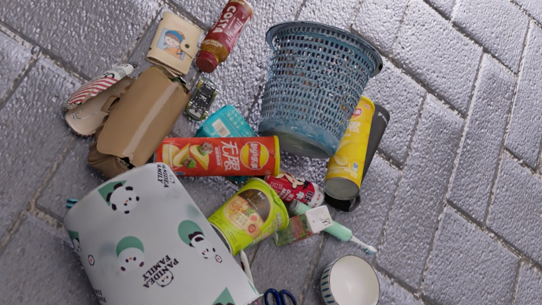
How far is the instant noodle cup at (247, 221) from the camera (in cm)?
107.0
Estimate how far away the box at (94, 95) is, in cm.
104.0
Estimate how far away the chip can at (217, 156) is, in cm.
105.5
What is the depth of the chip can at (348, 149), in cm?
118.3
